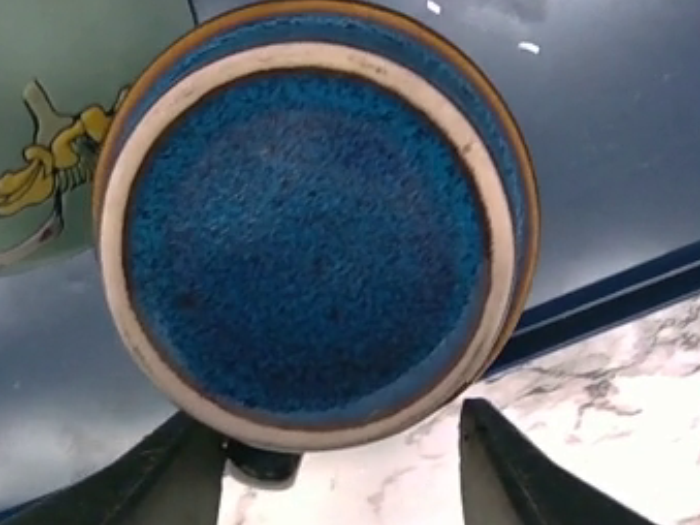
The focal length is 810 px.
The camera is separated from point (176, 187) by 9.8 cm.
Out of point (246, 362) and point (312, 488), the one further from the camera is point (312, 488).
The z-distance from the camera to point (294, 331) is 10.4 cm.
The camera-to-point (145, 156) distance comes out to 9.7 cm.
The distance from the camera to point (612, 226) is 17.6 cm.
